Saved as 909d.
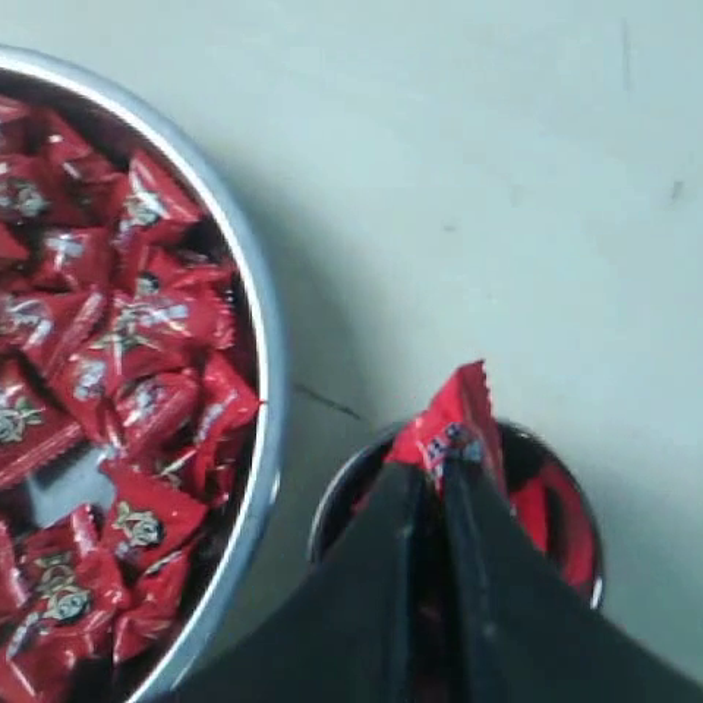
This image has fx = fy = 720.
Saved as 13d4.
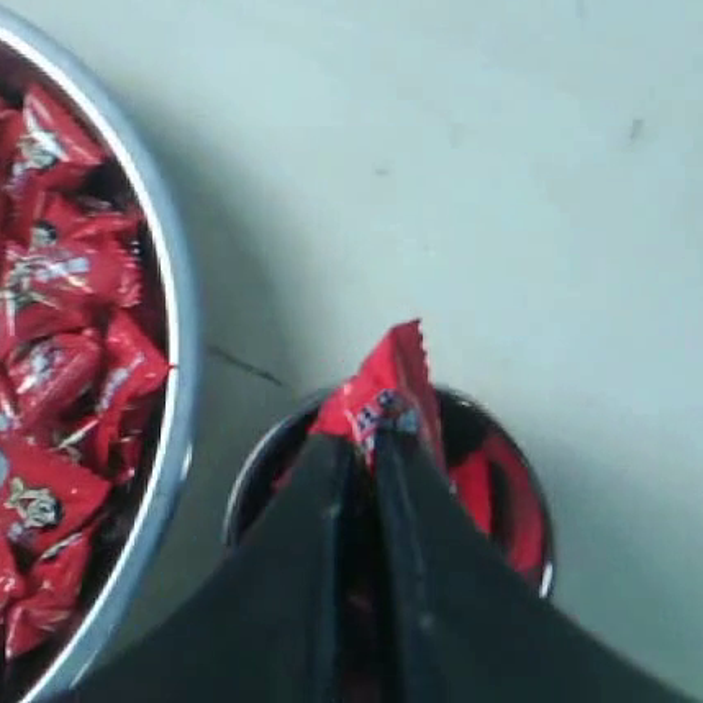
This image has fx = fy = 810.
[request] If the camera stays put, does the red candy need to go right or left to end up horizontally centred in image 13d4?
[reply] right
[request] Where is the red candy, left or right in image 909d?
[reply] left
